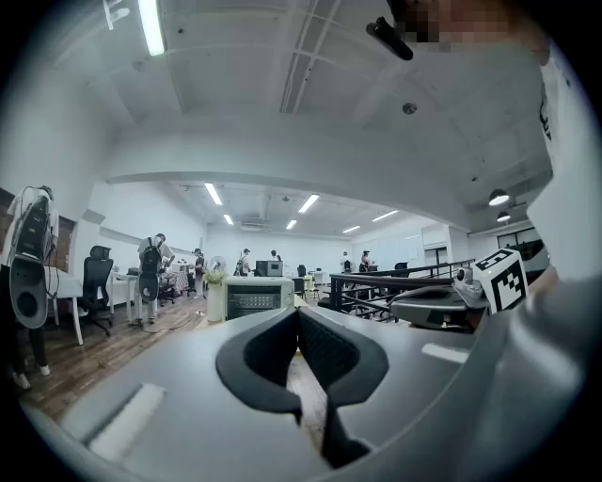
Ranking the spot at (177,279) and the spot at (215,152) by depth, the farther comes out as the spot at (177,279).
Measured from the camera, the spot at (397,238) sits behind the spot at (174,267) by 2.16 meters.
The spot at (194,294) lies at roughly 3.89 meters from the camera.
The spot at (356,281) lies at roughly 1.30 meters from the camera.
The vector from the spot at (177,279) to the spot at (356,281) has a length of 4.49 meters.
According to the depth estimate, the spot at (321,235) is 6.14 meters from the camera.
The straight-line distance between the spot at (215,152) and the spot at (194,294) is 4.52 meters.
